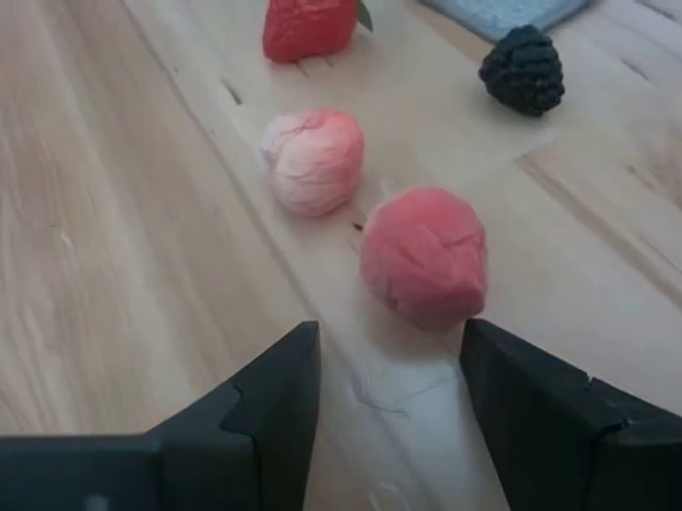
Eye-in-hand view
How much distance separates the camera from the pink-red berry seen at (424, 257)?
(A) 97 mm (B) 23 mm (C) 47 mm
(A) 97 mm
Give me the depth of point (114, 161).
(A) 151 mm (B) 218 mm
(A) 151 mm
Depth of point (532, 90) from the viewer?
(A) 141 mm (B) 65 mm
(A) 141 mm
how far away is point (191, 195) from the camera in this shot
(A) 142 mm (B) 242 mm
(A) 142 mm
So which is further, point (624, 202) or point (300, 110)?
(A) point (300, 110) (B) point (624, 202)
(A) point (300, 110)
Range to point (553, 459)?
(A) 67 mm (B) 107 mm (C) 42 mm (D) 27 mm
(A) 67 mm
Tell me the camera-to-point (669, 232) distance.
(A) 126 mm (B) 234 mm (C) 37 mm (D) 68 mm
(A) 126 mm
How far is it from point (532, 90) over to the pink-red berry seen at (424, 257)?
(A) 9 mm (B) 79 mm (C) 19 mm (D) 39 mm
(B) 79 mm
